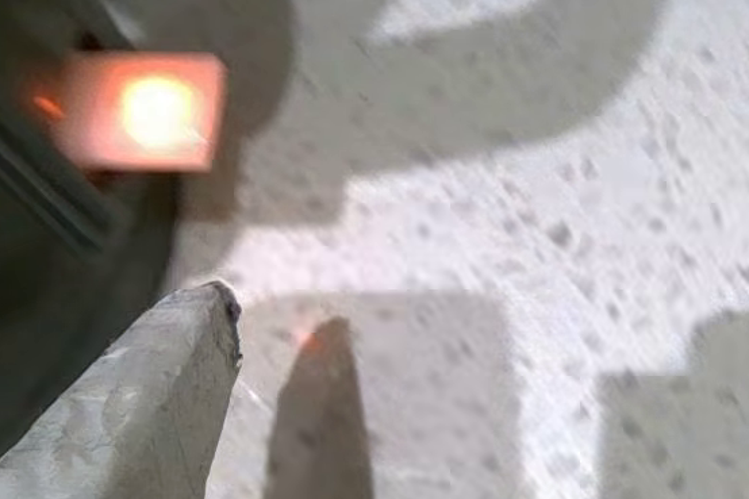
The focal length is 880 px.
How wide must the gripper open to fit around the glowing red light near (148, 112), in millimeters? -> approximately 23 millimeters
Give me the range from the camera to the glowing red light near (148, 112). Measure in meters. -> approximately 0.121 meters
